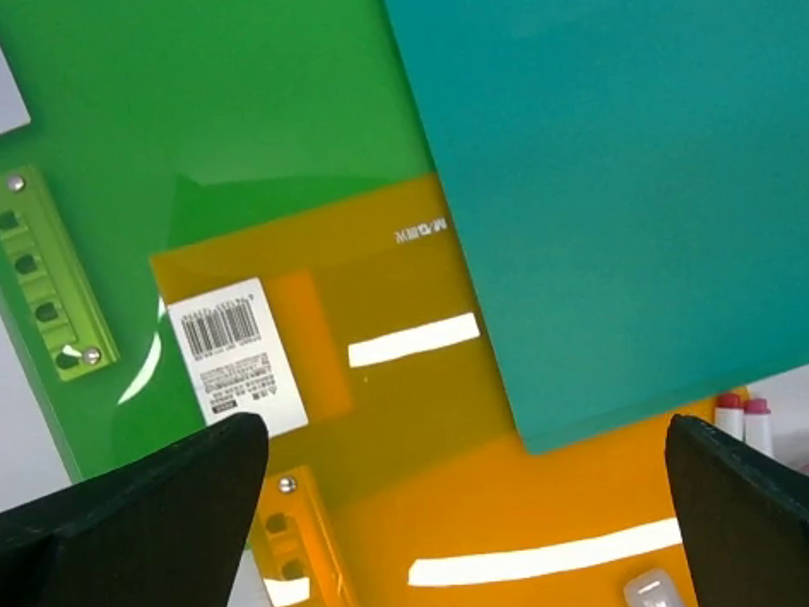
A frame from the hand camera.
> Going sideways from the right border of the picture to the yellow folder at 445,568, would the path cross the green folder at 209,81's horizontal position?
No
> If the green folder at 209,81 were shoved straight toward the yellow folder at 445,568, which way would it slide in the camera's view, left or right?
Right
